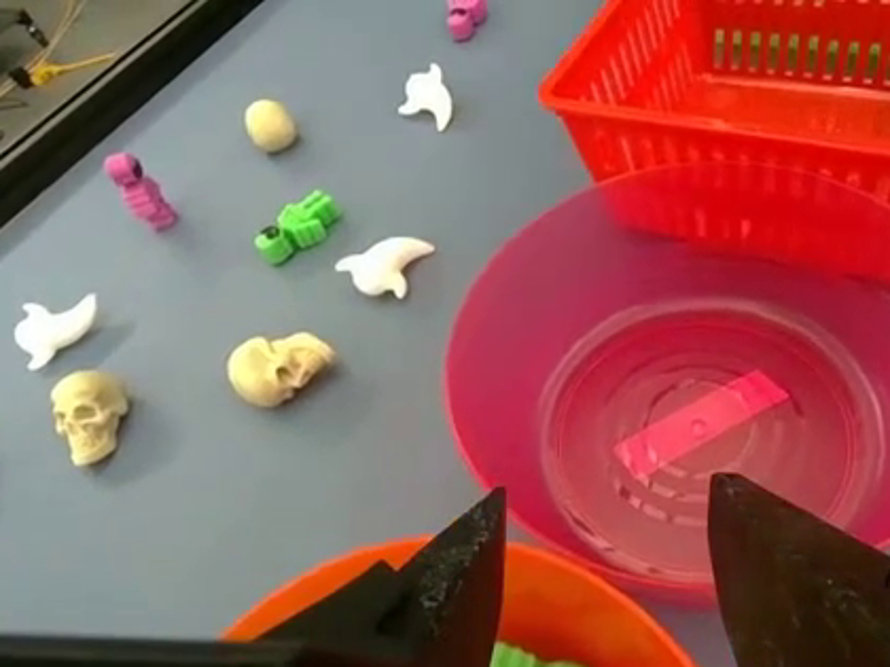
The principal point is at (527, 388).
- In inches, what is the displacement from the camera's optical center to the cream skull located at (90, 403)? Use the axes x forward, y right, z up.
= (9.1, -5.8, -0.2)
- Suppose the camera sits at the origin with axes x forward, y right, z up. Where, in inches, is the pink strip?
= (7.5, 1.7, -0.5)
